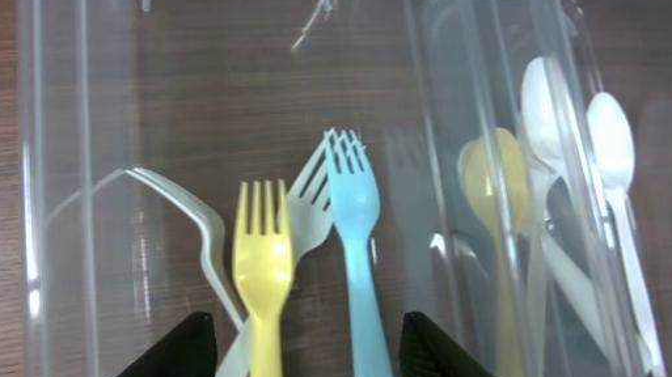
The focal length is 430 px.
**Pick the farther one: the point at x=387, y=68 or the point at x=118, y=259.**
The point at x=387, y=68.

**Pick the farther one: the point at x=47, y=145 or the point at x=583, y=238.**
The point at x=583, y=238.

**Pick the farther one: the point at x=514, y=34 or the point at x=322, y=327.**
The point at x=514, y=34.

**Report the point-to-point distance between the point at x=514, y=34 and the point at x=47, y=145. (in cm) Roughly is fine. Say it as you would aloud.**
Twenty-seven centimetres.

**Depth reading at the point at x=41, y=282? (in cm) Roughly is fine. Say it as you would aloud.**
Eighteen centimetres.

